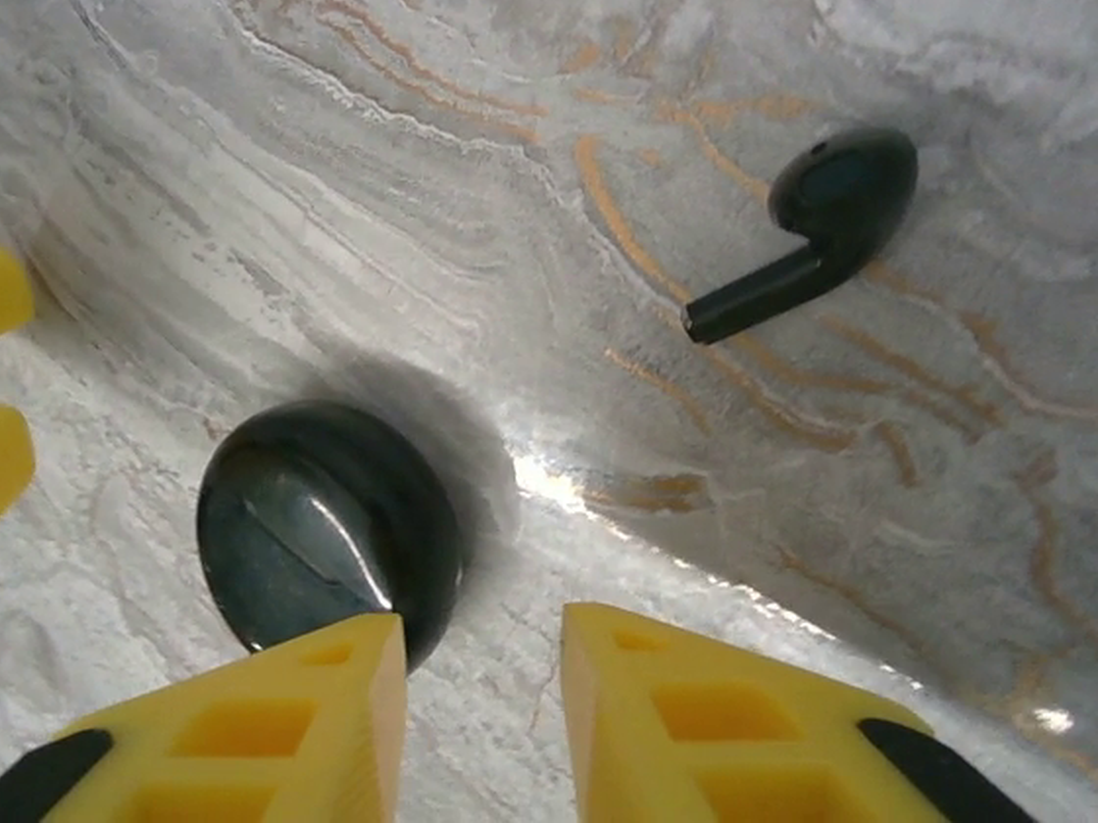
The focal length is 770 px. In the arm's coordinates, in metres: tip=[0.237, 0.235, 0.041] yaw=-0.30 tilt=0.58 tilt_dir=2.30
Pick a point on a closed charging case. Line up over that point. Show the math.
Closed charging case: pixel (330, 530)
Where the gripper would land: (571, 557)
Offset right in the image ≈ -0.031 m
Offset up in the image ≈ 0.006 m
Image right, in the arm's axes = (cos(yaw), sin(yaw)) = (cos(-0.30), sin(-0.30)) = (0.955, -0.296)
Image up, in the arm's axes = (-sin(yaw), cos(yaw)) = (0.296, 0.955)
Move = offset right × image right + offset up × image up = -0.031 × (0.955, -0.296) + 0.006 × (0.296, 0.955) = (-0.028, 0.015) m
Goal = tip + move = (0.237, 0.235) + (-0.028, 0.015) = (0.209, 0.250) m
Length of the move = √((-0.028)² + 0.015²) = 0.032 m
Lined up before moving (within 0.02 m)? 0.032 ≥ 0.02, so no
